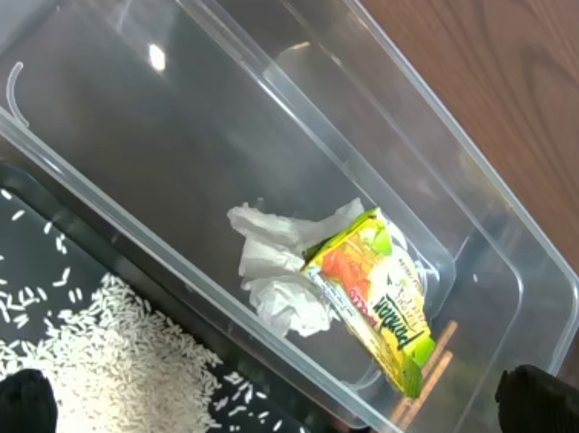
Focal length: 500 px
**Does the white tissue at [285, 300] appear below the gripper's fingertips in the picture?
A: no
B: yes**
A

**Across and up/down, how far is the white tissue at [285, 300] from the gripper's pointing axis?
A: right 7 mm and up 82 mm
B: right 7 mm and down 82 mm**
B

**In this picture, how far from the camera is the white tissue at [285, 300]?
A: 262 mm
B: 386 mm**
A

